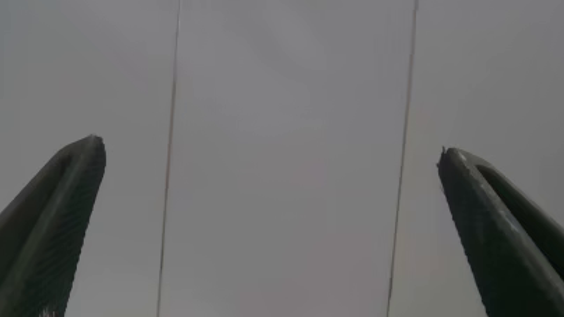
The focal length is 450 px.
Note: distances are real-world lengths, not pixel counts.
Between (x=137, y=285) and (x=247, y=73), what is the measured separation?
41.3 centimetres

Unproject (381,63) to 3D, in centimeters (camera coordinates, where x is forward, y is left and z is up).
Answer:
(79.9, -16.7, 16.0)

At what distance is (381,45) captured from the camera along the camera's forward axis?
798 mm

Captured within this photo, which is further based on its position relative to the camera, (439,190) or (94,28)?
(439,190)

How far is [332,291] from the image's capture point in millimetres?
797

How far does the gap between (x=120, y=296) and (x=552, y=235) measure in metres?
0.775

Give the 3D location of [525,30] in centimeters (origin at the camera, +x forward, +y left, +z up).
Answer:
(82.2, -41.1, 21.7)

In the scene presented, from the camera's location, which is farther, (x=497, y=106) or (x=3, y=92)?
(x=497, y=106)

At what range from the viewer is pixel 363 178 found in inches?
31.48

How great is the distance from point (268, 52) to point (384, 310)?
19.36 inches

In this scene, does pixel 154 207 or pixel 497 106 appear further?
pixel 497 106

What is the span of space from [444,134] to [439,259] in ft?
0.706

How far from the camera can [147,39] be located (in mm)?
756

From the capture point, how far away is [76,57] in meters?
0.742

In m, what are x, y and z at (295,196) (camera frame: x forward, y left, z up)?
(0.787, -0.021, -0.065)

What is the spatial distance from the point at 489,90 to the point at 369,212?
292mm

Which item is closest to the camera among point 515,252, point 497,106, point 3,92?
point 515,252

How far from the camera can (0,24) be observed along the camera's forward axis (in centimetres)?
72.6

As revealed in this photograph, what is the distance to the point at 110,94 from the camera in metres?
0.750

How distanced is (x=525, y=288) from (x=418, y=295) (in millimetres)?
774

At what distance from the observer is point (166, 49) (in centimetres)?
76.0

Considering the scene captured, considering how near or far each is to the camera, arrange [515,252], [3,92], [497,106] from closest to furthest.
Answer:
1. [515,252]
2. [3,92]
3. [497,106]

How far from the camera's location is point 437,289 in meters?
0.812
